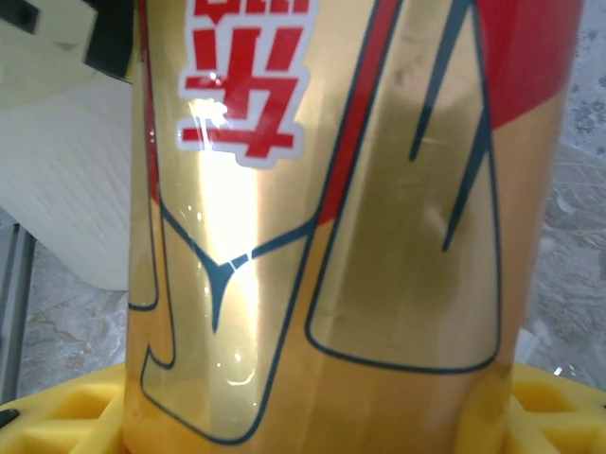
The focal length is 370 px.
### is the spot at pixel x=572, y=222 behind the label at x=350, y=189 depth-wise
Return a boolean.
true

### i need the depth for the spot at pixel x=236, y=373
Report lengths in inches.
1.9

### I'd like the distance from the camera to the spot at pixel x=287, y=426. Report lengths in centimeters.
4.8

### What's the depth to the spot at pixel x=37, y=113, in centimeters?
26.6

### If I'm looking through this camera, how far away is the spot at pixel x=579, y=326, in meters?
0.315

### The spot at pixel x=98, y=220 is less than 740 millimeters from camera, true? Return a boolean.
true

